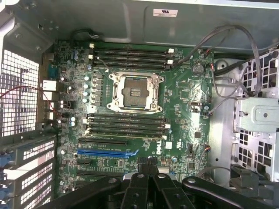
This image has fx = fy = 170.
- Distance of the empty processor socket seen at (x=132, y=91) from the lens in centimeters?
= 32.0
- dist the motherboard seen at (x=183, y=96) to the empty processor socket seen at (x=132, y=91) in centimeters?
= 9.6
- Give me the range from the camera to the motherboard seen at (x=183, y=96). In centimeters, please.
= 32.2
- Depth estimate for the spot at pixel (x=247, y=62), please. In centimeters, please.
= 32.4
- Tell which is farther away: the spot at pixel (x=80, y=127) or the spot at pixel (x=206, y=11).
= spot at pixel (x=80, y=127)
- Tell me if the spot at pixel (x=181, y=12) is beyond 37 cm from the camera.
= No.
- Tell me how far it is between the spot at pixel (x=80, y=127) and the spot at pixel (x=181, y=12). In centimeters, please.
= 25.2
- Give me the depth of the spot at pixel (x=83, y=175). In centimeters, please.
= 31.7
